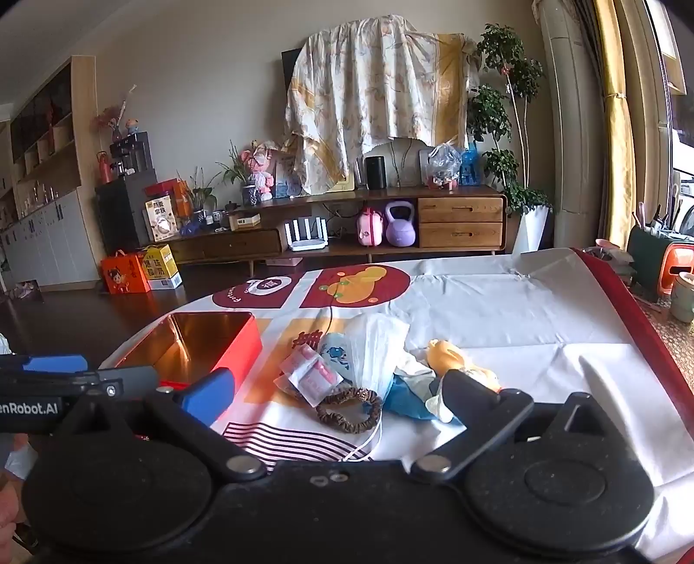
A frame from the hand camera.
<question>Please report the distance between the lens and the point at (602, 224).</question>
<answer>1.35 metres</answer>
<question>Looking at this photo, is the point at (366, 356) or the point at (577, 132) farther from where the picture was taken?</question>
<answer>the point at (577, 132)</answer>
<question>Looking at this photo, what's the depth of the point at (493, 42)?</question>
<answer>1.22 metres</answer>
<question>Pick the nearer of the point at (286, 106) and the point at (171, 121).</question>
<answer>the point at (286, 106)</answer>
<question>Find the distance between the point at (422, 238) and the camera.</question>
<answer>1.79 metres</answer>
<question>Please compute the straight-line distance between the point at (286, 106) and the point at (577, 132).</question>
<answer>1.73 metres</answer>
